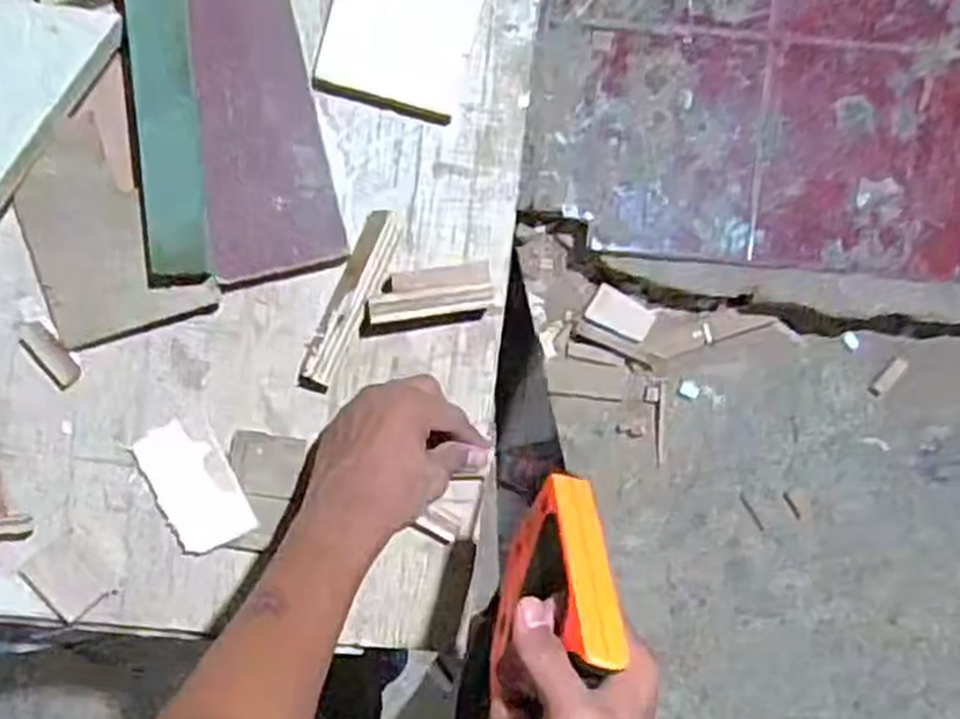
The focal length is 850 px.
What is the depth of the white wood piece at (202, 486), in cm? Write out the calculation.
Endpoints: (164, 424), (226, 545)
Real size ≈ 9.4 cm
Apparent size = √((226 - 164)² + (545 - 424)²) = 136 px
Depth = focal length × real size / apparent size = 850 × 9.4 / 136 = 58.8 cm
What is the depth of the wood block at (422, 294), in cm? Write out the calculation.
Endpoints: (367, 304), (494, 286)
Real size ≈ 8.7 cm
Apparent size = √((494 - 367)² + (304 - 286)²) = 128 px
Depth = focal length × real size / apparent size = 850 × 8.7 / 128 = 57.8 cm
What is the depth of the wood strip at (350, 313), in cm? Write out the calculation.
Endpoints: (393, 211), (310, 390)
Real size ≈ 13.3 cm
Apparent size = √((393 - 310)² + (390 - 211)²) = 197 px
Depth = focal length × real size / apparent size = 850 × 13.3 / 197 = 57.4 cm
